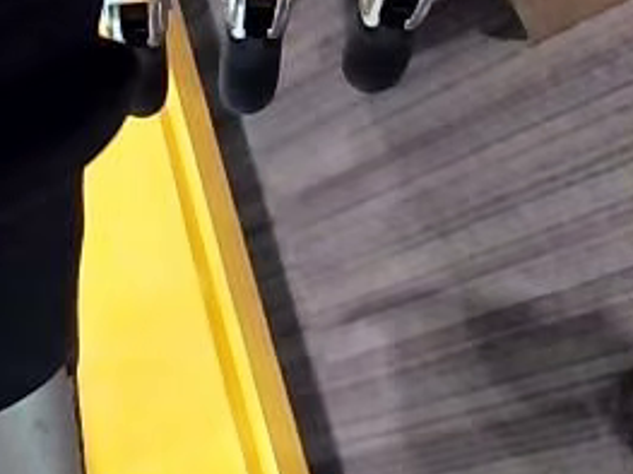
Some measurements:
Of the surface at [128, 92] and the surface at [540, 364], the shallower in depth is the surface at [128, 92].
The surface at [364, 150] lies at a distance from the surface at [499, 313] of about 18.9 cm.
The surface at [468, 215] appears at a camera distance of 66.7 cm.
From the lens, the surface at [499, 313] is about 64.2 cm away.
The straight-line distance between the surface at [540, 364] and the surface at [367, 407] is 14.1 cm.
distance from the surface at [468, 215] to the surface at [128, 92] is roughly 61.7 cm
